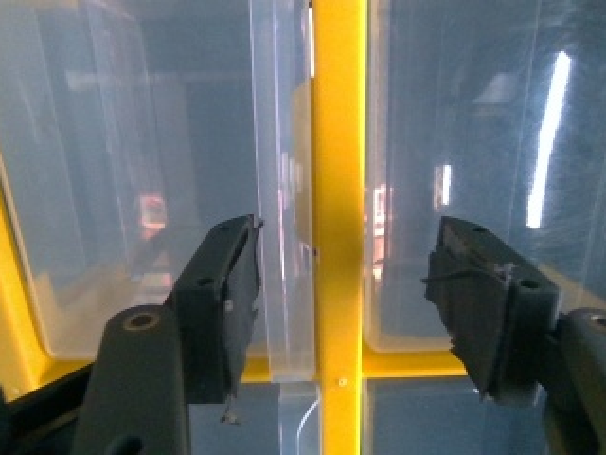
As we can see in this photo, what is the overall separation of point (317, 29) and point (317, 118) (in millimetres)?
19

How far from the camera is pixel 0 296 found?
4.34 inches

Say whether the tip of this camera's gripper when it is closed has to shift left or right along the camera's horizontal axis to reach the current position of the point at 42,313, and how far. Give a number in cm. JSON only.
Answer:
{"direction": "left", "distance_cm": 8.7}

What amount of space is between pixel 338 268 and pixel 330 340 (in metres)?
0.022

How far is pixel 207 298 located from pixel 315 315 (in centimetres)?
5.0

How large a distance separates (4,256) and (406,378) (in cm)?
12.2

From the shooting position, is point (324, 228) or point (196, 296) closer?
point (196, 296)

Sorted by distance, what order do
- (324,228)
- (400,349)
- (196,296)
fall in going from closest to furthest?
(196,296) → (324,228) → (400,349)

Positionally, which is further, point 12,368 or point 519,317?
point 12,368

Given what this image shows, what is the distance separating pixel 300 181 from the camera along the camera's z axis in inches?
3.97

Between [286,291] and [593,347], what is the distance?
68 millimetres

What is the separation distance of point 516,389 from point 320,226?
54 millimetres

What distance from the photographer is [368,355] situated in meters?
0.125

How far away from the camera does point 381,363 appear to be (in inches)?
4.91

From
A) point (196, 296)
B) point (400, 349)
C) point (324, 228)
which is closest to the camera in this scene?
point (196, 296)

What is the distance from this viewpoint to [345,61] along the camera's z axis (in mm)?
92

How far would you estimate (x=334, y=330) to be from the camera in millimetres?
113

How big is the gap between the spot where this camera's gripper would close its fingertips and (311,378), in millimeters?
38

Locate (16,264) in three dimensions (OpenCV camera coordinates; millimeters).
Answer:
(-79, 10, 112)

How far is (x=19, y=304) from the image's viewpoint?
114 mm

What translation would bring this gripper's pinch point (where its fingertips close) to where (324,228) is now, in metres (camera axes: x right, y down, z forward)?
(-0.004, -0.006, -0.009)

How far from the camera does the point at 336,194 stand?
10.1 cm

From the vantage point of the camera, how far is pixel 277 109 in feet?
0.316

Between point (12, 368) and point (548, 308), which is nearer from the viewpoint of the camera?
point (548, 308)

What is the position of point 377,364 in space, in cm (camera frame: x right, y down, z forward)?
(2.3, 4.2, 12.4)

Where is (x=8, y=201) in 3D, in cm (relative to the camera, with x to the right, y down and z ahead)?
(-7.7, -0.7, 10.8)
